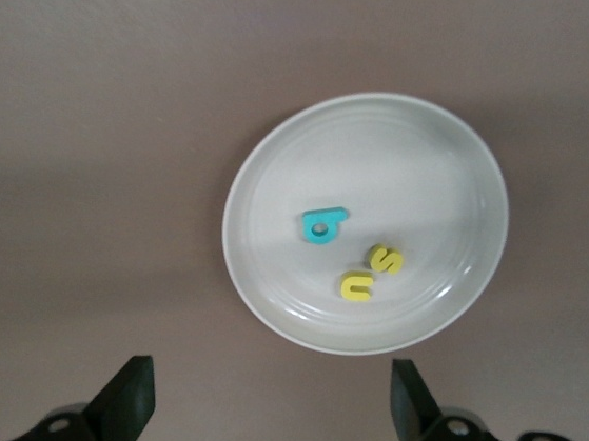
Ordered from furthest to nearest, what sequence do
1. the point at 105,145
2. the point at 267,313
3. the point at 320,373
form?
the point at 320,373 > the point at 267,313 > the point at 105,145

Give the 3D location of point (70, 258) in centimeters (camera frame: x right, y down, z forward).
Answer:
(-17.2, 2.9, 31.4)

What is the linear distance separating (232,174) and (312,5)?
12.1 centimetres

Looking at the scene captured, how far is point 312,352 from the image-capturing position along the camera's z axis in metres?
0.351

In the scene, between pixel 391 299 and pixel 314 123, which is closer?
pixel 314 123

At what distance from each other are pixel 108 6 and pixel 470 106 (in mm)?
243

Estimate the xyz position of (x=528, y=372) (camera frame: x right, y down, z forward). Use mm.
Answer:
(212, 138, 362)

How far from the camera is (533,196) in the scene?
0.985ft

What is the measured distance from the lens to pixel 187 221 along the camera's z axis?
304mm

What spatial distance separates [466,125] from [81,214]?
0.897 feet

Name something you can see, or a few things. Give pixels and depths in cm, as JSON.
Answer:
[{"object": "beige plate", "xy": [280, 176], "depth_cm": 28.5}]

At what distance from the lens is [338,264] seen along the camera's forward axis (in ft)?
1.033

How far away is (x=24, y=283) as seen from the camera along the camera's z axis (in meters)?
0.320

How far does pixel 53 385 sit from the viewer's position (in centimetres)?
35.9

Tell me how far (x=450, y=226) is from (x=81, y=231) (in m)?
0.276

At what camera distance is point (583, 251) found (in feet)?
1.043

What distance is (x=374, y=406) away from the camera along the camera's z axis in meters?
0.375

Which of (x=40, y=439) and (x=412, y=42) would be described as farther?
(x=412, y=42)
